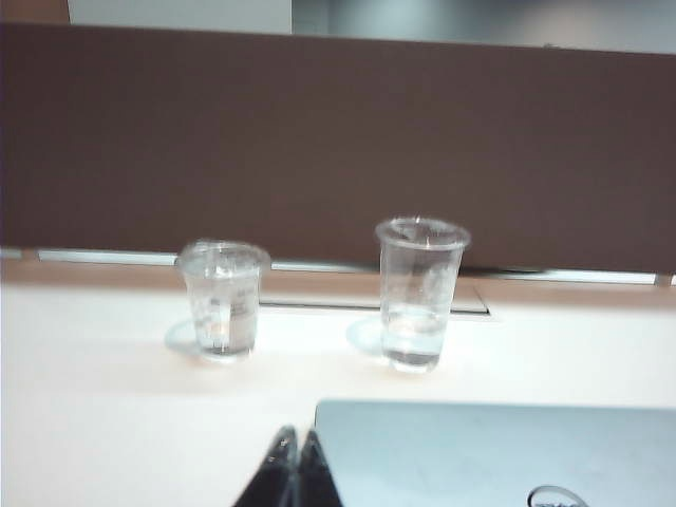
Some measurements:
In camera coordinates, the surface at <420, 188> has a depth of 71.8 cm.
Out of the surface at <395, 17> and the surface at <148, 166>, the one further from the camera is the surface at <395, 17>.
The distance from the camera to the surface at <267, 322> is 59.7 cm.
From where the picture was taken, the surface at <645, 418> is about 41.4 cm away.
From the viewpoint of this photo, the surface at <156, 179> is 71.8 cm away.
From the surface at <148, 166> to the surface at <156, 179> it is 2.1 cm.
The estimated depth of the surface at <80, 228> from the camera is 74.9 cm.
